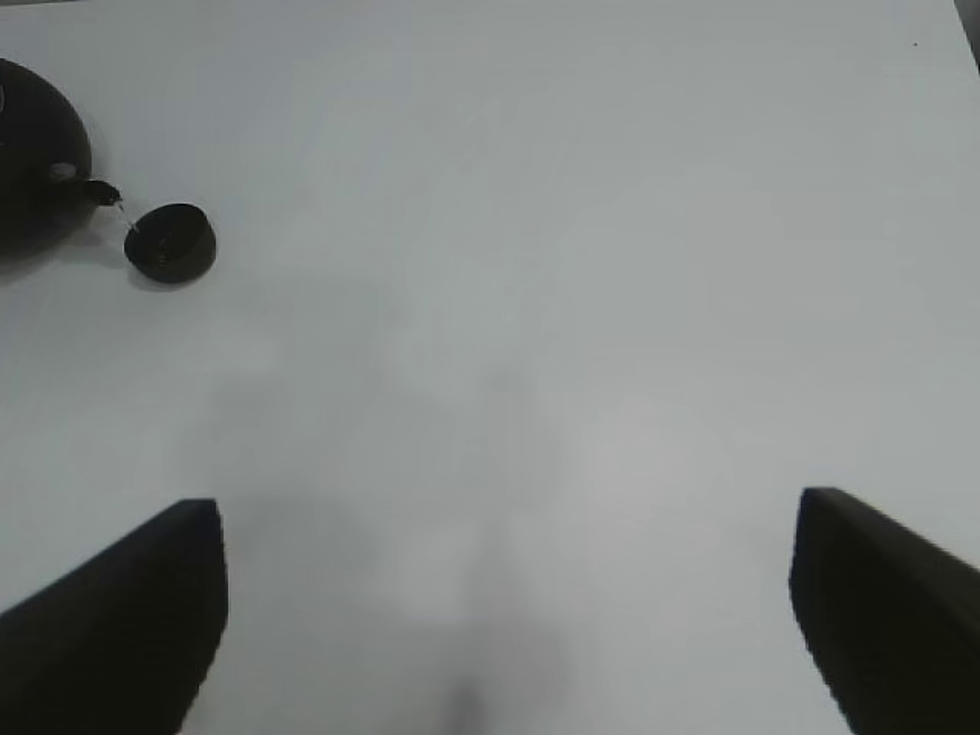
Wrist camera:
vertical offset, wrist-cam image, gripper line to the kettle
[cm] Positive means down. -1.9
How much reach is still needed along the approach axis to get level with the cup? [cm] 31.8
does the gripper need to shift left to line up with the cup Yep.
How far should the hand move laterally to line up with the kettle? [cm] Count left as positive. +23.3
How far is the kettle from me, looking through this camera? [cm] 41.1
